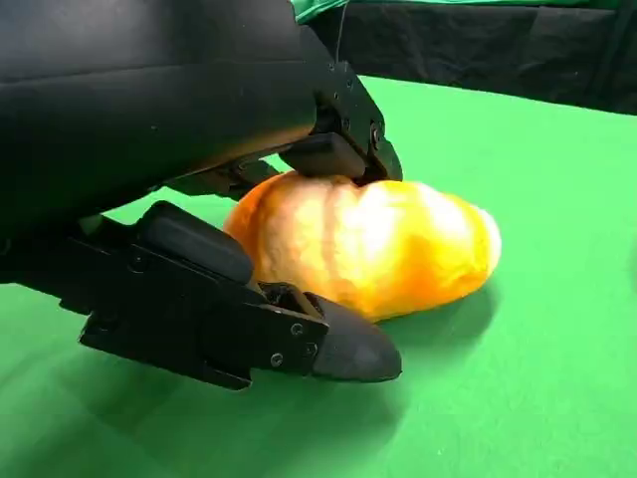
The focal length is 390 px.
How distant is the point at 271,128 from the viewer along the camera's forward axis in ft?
0.271

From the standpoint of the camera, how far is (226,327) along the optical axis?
88mm

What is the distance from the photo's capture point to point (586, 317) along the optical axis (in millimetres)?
155

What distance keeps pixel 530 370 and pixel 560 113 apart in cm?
40.7

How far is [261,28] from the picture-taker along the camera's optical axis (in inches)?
3.15

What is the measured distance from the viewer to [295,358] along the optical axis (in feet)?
0.314

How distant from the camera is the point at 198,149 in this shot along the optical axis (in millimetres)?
70

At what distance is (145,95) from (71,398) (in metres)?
0.111

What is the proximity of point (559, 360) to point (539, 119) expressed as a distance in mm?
355

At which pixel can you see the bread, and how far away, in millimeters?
(388, 249), 125 millimeters

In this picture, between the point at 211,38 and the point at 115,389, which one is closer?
the point at 211,38

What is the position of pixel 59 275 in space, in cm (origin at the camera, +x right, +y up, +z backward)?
(-5.0, -0.7, -7.3)

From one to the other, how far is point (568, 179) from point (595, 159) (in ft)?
0.201

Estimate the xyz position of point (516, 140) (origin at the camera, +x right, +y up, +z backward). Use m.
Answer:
(0.172, 0.090, -0.350)

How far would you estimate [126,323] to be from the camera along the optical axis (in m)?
0.079

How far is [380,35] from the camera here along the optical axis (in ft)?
3.033

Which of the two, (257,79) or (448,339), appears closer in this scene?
(257,79)

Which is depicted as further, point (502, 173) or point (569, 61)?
point (569, 61)
